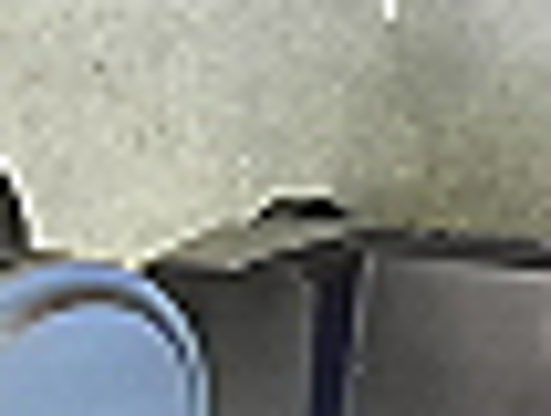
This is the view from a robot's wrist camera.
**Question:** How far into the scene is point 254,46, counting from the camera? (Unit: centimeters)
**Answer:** 105.0cm

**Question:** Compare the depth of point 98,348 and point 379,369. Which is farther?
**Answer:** point 379,369

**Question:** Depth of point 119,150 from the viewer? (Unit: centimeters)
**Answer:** 124.2cm

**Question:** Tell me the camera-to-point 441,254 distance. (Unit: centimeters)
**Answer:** 66.3cm

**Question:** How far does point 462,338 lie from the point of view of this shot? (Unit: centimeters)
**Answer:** 63.9cm

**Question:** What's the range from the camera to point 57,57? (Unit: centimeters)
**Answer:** 131.5cm

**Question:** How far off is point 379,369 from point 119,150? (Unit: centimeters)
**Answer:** 65.0cm

